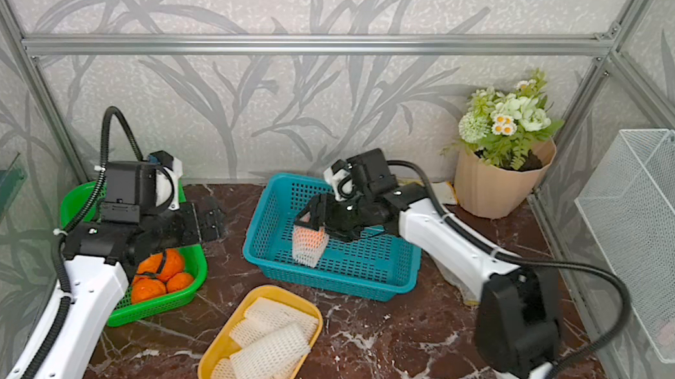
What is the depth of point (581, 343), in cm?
95.2
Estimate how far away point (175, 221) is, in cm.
69.8
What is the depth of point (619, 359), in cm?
97.2
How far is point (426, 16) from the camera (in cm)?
94.1
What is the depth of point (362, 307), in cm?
100.3
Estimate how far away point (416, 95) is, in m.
1.086
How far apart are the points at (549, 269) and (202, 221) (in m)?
0.462
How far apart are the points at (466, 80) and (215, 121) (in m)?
0.579
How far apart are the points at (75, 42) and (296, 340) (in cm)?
73.8
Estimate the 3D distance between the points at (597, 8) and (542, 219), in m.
0.487
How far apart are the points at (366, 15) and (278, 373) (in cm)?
70.7
